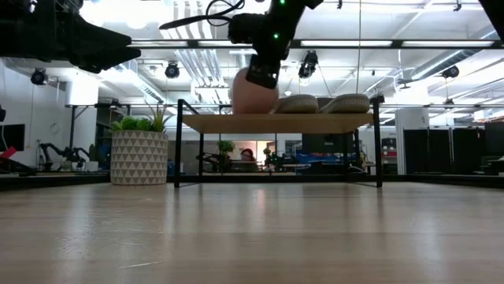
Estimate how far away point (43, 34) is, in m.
0.318
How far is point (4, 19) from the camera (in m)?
0.367
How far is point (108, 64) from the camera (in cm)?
45.5
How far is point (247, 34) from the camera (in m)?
0.447
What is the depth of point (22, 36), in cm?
36.7
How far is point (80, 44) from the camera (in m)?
0.361
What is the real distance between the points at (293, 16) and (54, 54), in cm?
36.9
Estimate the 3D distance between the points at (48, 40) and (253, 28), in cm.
29.3
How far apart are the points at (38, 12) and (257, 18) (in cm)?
31.3
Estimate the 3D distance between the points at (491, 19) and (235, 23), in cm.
40.8
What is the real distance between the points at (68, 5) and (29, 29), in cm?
6.6
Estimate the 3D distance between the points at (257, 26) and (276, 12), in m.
0.050
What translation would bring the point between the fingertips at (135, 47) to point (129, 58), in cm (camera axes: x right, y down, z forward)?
-2.4, 0.9, 3.0
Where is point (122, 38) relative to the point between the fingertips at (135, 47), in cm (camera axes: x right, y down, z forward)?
0.0, 0.1, -4.1
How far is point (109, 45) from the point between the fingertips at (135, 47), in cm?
5.2
